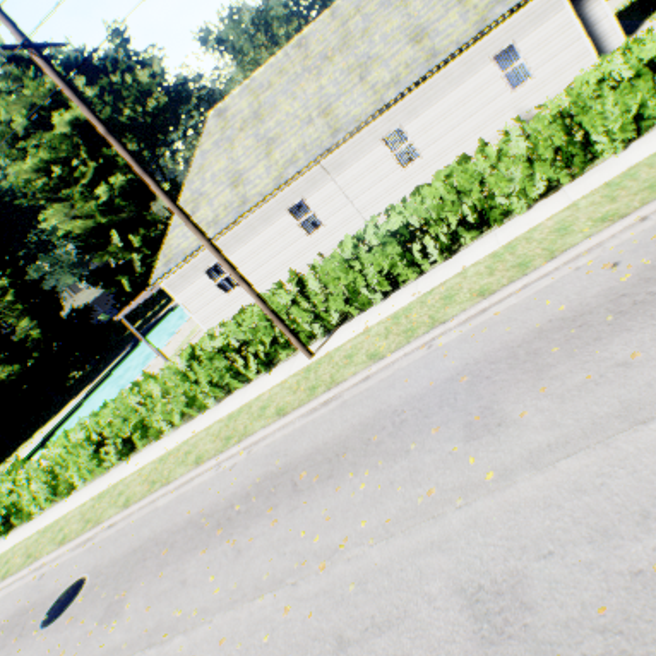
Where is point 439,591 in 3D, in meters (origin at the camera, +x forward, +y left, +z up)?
(5.93, -1.22, -2.79)

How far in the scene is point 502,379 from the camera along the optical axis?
314 inches

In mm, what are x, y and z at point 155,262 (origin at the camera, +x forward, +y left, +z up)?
(50525, 14915, 5932)

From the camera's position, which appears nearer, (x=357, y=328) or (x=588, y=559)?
(x=588, y=559)

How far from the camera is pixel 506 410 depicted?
738 cm

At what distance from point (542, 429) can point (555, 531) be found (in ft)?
4.88

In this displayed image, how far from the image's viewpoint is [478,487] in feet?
21.8

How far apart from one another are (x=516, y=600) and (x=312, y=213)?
63.9ft

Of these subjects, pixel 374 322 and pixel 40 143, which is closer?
pixel 374 322

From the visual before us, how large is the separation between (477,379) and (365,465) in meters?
2.22

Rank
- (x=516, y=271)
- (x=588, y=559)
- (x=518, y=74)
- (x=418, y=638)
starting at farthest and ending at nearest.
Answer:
(x=518, y=74)
(x=516, y=271)
(x=418, y=638)
(x=588, y=559)

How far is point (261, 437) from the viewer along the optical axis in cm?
1265

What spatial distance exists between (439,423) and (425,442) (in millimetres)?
362

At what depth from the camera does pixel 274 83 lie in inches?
960

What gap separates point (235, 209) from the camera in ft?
77.8

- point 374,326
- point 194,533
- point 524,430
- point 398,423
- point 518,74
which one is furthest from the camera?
point 518,74

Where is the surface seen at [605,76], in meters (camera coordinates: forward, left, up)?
(10.35, -5.73, 5.21)

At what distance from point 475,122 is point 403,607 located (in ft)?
59.5

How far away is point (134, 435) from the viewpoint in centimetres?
1823

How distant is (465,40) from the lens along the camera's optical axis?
60.3 feet

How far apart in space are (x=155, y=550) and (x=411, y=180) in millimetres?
15657

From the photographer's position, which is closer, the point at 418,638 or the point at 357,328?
the point at 418,638

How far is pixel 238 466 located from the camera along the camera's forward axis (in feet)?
40.4
